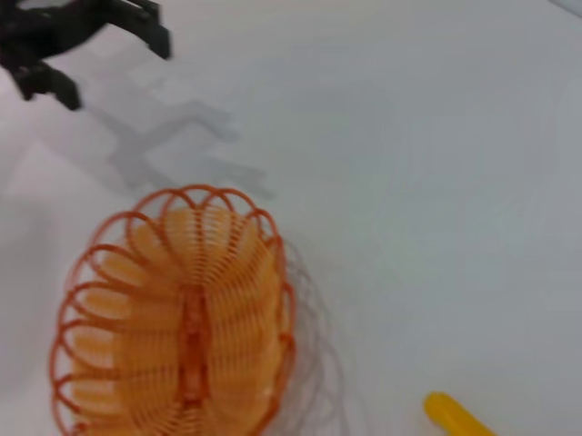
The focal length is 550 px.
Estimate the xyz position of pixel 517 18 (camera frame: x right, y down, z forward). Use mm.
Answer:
(204, -186, 515)

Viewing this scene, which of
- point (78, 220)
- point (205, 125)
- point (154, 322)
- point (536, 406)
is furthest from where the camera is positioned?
point (205, 125)

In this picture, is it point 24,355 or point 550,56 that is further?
point 550,56

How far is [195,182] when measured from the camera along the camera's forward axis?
0.42 meters

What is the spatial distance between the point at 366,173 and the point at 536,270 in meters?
0.13

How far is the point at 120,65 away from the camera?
22.43 inches

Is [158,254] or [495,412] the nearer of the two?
[495,412]

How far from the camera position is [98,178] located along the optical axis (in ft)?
1.46

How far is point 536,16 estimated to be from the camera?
0.51 m

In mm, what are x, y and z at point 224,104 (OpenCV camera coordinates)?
(-65, -103, 492)

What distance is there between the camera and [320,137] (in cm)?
43.8

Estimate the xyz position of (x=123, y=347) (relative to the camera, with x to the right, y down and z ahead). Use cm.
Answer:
(-9.8, 7.2, 31.2)

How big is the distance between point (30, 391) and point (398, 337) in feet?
0.69

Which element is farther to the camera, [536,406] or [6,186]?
[6,186]

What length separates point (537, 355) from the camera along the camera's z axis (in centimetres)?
28.5

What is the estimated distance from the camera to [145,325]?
325mm

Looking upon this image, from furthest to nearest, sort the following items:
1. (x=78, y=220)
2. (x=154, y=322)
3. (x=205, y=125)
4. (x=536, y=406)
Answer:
(x=205, y=125), (x=78, y=220), (x=154, y=322), (x=536, y=406)

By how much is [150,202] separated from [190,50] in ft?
0.74

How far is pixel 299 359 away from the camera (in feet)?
1.00

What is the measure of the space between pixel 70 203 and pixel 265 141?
158 millimetres

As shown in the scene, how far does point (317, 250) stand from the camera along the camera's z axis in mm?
357

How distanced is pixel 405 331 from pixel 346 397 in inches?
1.99

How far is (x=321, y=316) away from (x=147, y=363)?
101 millimetres
